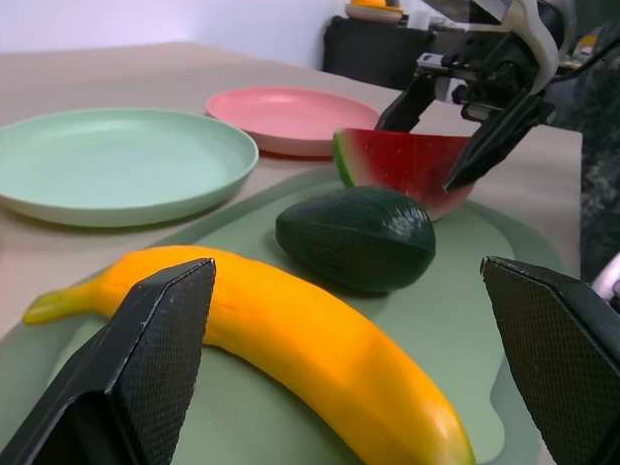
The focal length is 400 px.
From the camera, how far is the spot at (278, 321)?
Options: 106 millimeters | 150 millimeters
150 millimeters
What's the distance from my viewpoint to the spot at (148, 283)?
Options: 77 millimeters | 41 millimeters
77 millimeters
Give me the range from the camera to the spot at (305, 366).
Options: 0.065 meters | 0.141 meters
0.141 meters
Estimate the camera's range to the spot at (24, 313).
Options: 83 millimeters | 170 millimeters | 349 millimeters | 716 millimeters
170 millimeters
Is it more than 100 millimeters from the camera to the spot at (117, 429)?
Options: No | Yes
No
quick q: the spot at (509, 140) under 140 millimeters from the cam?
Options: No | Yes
No
